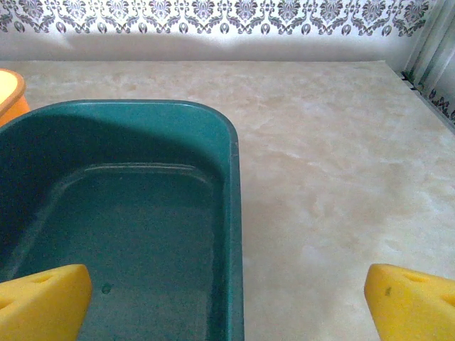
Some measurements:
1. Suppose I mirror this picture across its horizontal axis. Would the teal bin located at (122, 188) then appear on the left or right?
left
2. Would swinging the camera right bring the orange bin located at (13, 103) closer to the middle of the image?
no
